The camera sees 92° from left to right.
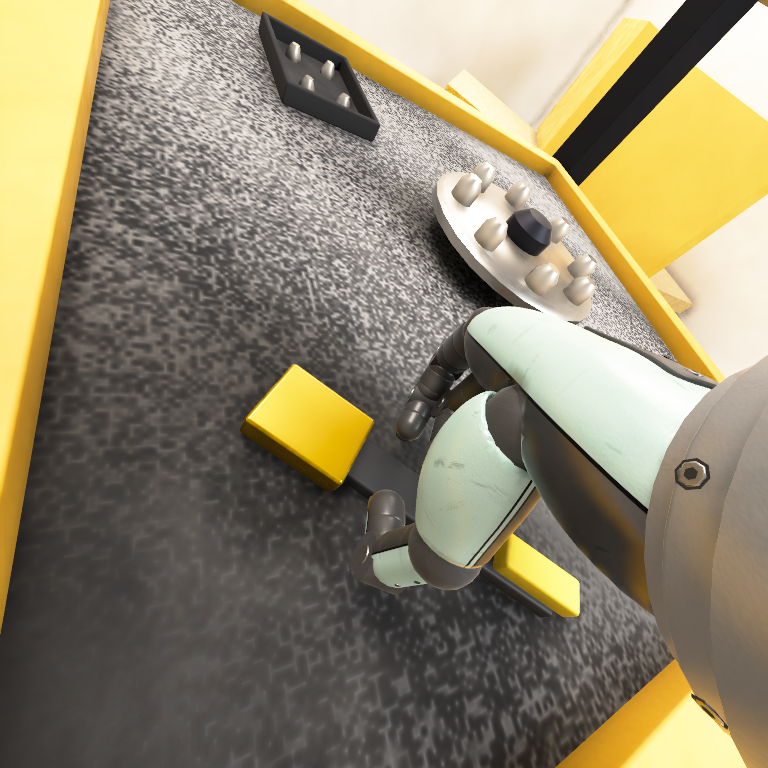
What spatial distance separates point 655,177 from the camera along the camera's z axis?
4.368ft

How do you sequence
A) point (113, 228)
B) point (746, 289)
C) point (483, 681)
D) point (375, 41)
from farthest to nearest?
point (375, 41), point (746, 289), point (113, 228), point (483, 681)

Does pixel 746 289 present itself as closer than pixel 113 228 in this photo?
No

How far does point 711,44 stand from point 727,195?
2.575ft

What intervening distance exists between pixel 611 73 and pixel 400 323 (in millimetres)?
1739

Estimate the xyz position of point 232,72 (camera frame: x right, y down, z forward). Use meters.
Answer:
(-0.132, -0.272, 0.325)

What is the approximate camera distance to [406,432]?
17.9 cm

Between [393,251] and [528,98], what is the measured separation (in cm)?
266.3

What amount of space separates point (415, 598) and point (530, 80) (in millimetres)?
2844

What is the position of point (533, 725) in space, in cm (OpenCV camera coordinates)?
(6.5, 14.8, 16.1)

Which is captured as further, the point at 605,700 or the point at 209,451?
the point at 605,700

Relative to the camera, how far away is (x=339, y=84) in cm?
42.5

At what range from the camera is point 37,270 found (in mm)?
132

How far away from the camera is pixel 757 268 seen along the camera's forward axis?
1.494m

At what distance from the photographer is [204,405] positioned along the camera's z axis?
0.162 m

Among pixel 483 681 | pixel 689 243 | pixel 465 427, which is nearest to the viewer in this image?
pixel 465 427

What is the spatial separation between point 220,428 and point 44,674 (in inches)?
3.42

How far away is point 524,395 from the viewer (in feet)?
0.272

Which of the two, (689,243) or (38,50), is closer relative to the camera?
(38,50)

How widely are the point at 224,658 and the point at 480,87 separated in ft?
7.643

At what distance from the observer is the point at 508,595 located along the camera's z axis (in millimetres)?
186

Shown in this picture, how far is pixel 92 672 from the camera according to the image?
0.349ft

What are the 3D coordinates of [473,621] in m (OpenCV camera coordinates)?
(0.041, 0.110, 0.172)
